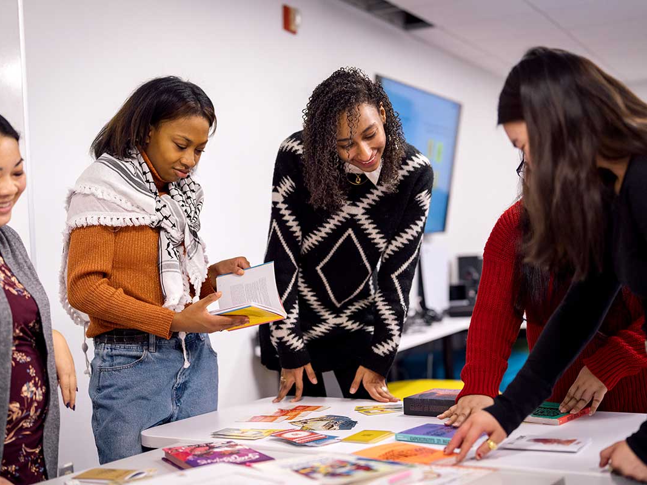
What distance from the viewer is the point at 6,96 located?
7.44 ft

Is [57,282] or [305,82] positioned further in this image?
[305,82]

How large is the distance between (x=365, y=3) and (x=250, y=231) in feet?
5.88

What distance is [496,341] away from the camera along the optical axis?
5.56ft

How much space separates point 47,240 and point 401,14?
3.09 m

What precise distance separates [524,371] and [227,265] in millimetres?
910

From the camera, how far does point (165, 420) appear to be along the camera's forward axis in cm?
174

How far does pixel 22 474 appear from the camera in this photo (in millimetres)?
1430

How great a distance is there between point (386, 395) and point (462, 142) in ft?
14.4

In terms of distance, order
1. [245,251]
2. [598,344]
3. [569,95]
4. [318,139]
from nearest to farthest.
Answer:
1. [569,95]
2. [598,344]
3. [318,139]
4. [245,251]

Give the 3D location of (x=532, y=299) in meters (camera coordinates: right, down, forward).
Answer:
(0.50, 0.13, 1.70)

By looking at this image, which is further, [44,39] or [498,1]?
[498,1]

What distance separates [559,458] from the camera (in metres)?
1.29

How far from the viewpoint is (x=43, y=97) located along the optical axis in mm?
2512

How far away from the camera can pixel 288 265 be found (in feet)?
6.61

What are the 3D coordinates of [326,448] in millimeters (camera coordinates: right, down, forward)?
(6, 409, 1414)

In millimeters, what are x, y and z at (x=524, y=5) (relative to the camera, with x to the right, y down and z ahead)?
(1185, -1399, 4234)

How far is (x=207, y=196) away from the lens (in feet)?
10.6

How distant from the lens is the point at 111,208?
5.48ft

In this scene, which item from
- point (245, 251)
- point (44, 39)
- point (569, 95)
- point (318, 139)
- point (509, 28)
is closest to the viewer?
point (569, 95)

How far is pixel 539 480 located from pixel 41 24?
7.27ft

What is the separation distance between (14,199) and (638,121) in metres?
1.16

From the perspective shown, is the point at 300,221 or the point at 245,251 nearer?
the point at 300,221
